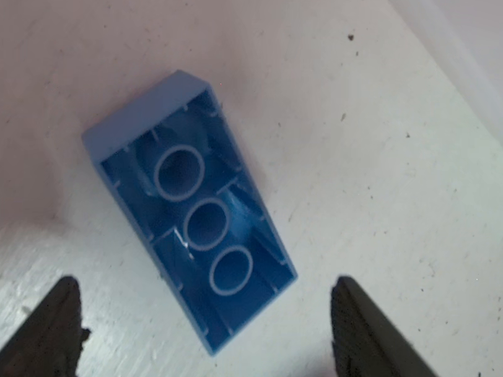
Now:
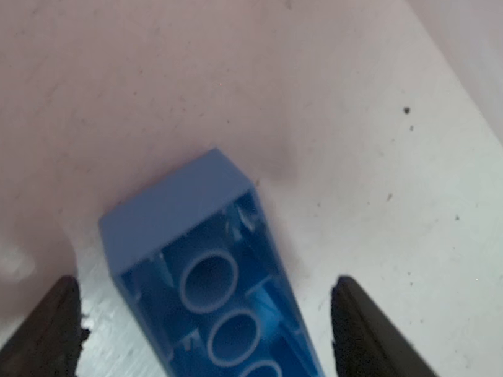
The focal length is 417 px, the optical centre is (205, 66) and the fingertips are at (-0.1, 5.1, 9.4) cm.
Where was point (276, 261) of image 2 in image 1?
[239, 160]
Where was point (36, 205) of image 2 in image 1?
[26, 128]
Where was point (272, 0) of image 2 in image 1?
out of view
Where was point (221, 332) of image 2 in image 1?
[194, 218]
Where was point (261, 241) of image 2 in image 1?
[224, 142]
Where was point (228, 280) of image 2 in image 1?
[196, 173]
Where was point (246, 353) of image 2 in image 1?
[219, 239]
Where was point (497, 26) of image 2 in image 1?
out of view
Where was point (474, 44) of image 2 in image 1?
out of view
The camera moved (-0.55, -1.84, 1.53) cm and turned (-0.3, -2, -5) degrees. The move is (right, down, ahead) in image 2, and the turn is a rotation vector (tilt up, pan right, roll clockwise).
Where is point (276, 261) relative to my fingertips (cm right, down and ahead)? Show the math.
Match in image 1: (239, 160)
Lens distortion: small
Corrected for the turn = (239, 160) rotated by (0.3, 2, 5) degrees = (245, 161)
Parallax in y = 161 − 261 = -100 px
Pixels from centre = 161 − 66 = 95 px
Depth = (focal length × move down − pixels from centre × move ahead) ÷ parallax = (417 × (-1.84) − 95 × 1.53) ÷ (-100) = (-767.28 − 145.35) ÷ (-100) = -912.63 ÷ (-100) = 9.1 cm
Right of the camera ≈ 1.5 cm
Down from the camera ≈ 4.0 cm
Offset = (right, down, depth) − fingertips = (1.5, 4.0, 9.1) − (-0.1, 5.1, 9.4) = (1.6, -1.1, -0.3) cm
Between the fingers? maybe
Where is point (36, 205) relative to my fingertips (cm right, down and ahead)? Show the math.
Match in image 1: (26, 128)
Lens distortion: small
Corrected for the turn = (26, 128) rotated by (0.3, 2, 5) degrees = (39, 110)
Parallax in y = 110 − 205 = -95 px
Pixels from centre = 110 − 66 = 44 px
Depth = (focal length × move down − pixels from centre × move ahead) ÷ parallax = (417 × (-1.84) − 44 × 1.53) ÷ (-95) = (-767.28 − 67.32) ÷ (-95) = -834.6 ÷ (-95) = 8.8 cm
Right of the camera ≈ -3.6 cm
Down from the camera ≈ 2.7 cm
Offset = (right, down, depth) − fingertips = (-3.6, 2.7, 8.8) − (-0.1, 5.1, 9.4) = (-3.5, -2.4, -0.6) cm
Between the fingers? no
